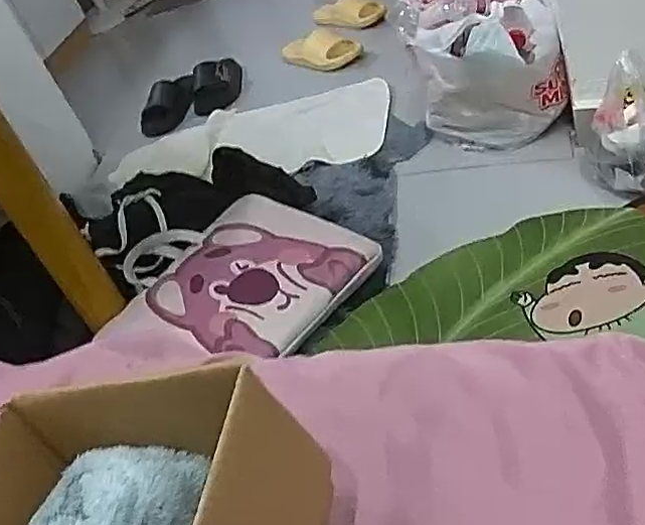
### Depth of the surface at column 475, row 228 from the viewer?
About 1.191 m.

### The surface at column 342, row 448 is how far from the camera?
About 0.373 m.

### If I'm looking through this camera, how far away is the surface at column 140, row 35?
About 2.518 m.

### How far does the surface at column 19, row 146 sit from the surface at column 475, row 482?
About 0.833 m.

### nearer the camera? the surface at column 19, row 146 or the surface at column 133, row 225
The surface at column 19, row 146.

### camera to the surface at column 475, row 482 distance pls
About 0.337 m.

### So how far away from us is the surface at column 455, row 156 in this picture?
About 1.343 m.

